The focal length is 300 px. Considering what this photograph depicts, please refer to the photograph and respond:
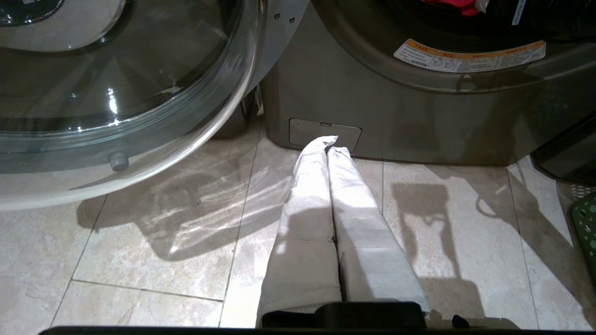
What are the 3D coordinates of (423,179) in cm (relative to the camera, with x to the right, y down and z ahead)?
(31.9, 2.2, 77.6)

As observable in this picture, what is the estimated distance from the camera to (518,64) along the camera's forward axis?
512 millimetres

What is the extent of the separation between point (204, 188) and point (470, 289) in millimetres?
652

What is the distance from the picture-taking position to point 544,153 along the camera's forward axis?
0.761 metres

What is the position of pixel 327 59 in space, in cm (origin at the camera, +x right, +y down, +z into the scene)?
(4.7, -18.7, 50.6)

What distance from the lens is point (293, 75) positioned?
21.69 inches

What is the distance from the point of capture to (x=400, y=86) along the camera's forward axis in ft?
1.771

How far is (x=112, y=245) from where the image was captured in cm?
67.7

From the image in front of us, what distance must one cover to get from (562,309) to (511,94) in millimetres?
485

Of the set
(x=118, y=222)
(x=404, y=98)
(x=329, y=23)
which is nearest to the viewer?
(x=329, y=23)

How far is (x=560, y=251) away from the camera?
27.55 inches

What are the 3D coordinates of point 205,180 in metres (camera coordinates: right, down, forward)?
(-0.231, 0.023, 0.752)

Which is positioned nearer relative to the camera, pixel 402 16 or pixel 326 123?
pixel 402 16

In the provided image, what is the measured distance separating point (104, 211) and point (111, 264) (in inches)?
5.01

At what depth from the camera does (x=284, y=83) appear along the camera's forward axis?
1.886ft

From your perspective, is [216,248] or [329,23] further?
[216,248]

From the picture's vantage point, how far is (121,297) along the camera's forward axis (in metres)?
0.633

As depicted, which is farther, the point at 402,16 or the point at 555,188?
the point at 555,188

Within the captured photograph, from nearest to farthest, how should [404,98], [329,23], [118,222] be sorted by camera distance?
[329,23], [404,98], [118,222]

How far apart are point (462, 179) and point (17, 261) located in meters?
1.061

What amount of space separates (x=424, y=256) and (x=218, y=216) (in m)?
0.484

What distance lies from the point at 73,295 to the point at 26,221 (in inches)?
8.83

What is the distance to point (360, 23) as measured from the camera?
1.563ft
